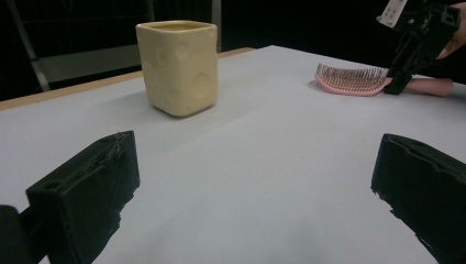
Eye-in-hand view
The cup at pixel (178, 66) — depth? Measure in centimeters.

roughly 27.7 cm

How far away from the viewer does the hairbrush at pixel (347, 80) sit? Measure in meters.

roughly 0.425 m

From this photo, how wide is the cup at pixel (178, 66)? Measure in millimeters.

roughly 97 mm

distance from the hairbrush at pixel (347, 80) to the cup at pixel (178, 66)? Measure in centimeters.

roughly 30.8 cm

